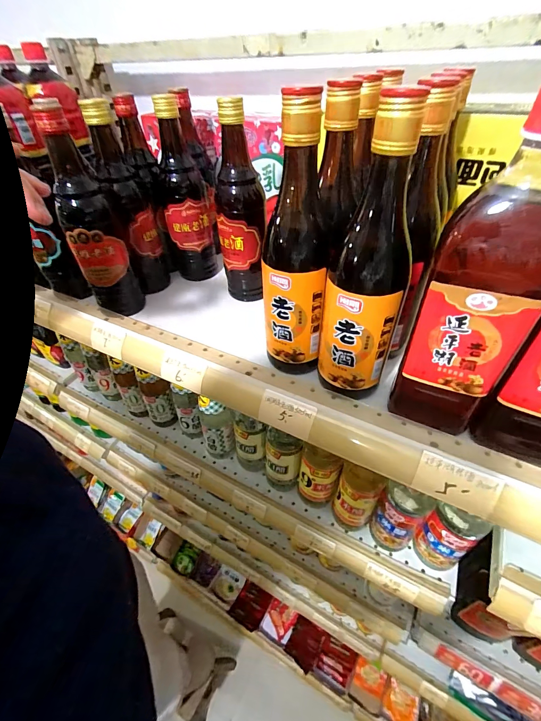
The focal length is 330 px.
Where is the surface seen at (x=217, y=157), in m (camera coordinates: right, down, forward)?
(-0.092, -0.353, 0.570)

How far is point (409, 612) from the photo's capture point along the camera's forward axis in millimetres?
685

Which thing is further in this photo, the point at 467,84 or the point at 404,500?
the point at 404,500

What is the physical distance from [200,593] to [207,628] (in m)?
0.17

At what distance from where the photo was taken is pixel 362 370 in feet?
1.03

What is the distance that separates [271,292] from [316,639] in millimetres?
1351

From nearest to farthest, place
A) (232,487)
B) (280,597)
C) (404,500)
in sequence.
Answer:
(404,500), (232,487), (280,597)

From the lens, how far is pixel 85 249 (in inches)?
15.76

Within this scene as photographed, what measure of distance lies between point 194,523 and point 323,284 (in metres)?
1.12

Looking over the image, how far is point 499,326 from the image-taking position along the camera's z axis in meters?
0.23

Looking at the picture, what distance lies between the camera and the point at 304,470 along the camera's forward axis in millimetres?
519

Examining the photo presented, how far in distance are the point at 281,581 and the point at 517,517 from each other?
3.091ft

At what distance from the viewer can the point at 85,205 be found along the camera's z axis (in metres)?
0.38

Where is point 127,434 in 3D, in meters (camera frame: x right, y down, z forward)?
(-0.310, 0.161, 0.707)

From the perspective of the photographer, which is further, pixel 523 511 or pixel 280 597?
pixel 280 597

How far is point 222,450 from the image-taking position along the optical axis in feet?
2.08

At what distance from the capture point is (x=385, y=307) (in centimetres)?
26.6

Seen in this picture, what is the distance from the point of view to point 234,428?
0.56m

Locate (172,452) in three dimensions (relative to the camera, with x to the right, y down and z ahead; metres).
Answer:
(-0.199, 0.187, 0.665)

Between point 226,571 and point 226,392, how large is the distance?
1.28 metres

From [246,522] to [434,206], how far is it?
2.626ft

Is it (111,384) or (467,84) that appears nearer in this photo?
(467,84)

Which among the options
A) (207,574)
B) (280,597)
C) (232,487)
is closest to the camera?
(232,487)
